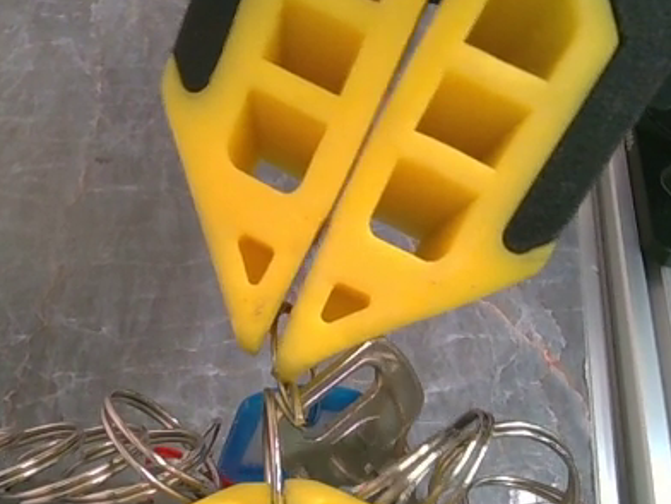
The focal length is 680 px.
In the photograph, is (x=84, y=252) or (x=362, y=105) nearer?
(x=362, y=105)

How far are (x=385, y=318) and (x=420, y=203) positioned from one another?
15 mm

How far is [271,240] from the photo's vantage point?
8.5 centimetres

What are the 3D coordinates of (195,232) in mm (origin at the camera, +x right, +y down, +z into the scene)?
(-63, -9, 297)

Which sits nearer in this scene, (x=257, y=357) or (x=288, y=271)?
(x=288, y=271)

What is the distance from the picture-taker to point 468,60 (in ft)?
0.256

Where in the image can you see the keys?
(380, 400)

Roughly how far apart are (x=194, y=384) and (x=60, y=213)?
106 millimetres

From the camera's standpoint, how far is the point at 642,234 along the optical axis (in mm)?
336

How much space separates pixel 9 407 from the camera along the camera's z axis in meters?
0.231

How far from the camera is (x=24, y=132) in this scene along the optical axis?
0.322 meters

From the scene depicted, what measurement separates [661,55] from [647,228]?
0.279 m

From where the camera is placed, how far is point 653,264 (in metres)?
0.329

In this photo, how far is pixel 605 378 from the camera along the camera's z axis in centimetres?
28.2

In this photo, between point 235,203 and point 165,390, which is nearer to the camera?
point 235,203

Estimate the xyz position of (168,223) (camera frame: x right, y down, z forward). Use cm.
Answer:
(-7.5, -1.3, 29.8)

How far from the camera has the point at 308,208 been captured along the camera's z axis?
0.083 metres

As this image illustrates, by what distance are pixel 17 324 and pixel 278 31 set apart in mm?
215
